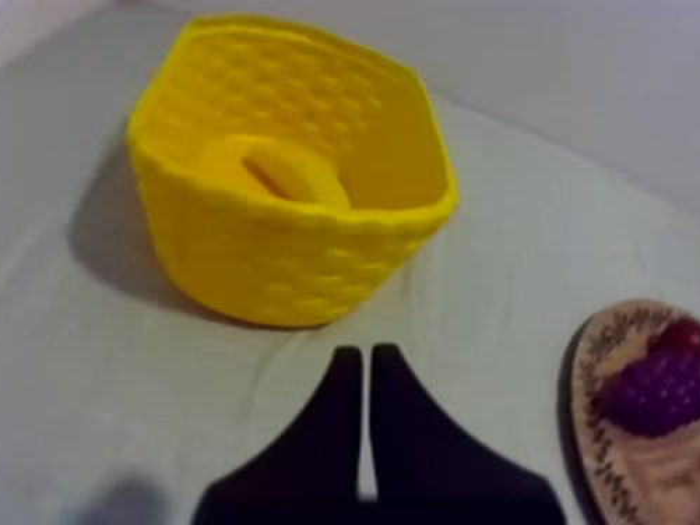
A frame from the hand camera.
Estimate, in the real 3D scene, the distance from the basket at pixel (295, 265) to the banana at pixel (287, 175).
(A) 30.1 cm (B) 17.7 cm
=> B
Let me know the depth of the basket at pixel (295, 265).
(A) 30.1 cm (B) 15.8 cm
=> A
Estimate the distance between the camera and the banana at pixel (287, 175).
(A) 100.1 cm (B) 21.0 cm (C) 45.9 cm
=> C
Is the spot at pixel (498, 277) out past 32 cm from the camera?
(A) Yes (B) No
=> A
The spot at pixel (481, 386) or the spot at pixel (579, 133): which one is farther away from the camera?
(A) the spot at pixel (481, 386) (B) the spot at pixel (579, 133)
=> B
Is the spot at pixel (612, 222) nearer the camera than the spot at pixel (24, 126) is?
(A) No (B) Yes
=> A
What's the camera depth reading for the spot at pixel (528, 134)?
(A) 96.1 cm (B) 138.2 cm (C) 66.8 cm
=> C
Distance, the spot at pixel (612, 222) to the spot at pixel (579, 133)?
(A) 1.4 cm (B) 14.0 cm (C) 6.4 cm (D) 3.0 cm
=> B
